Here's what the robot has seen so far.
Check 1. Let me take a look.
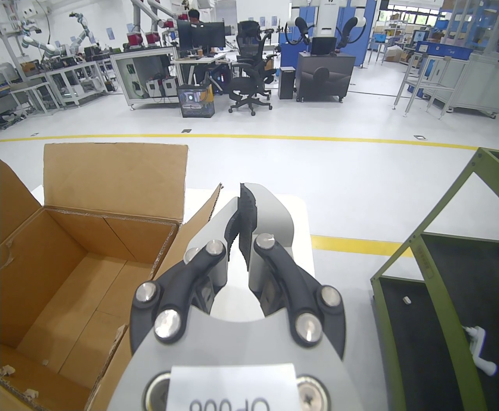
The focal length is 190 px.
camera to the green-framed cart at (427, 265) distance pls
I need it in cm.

roughly 52 centimeters

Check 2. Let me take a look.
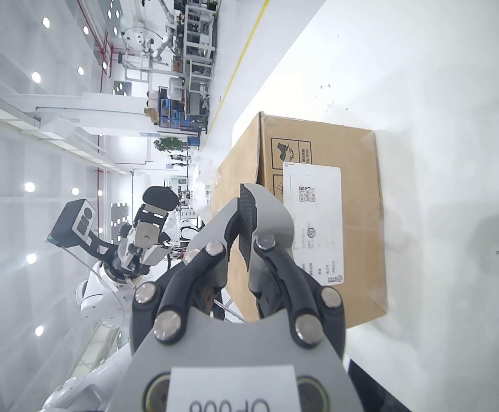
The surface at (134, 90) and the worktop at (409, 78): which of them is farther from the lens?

the surface at (134, 90)

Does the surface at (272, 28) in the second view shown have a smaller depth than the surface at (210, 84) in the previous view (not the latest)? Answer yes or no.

yes

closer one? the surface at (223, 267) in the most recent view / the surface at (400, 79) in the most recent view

the surface at (223, 267) in the most recent view

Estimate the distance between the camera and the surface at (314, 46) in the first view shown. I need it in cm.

roughly 265 centimeters

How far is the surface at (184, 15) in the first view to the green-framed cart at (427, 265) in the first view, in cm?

roughly 421 centimeters

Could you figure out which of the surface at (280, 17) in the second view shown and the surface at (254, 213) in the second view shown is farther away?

the surface at (280, 17) in the second view shown

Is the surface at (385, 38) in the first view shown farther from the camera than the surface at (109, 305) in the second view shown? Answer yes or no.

yes

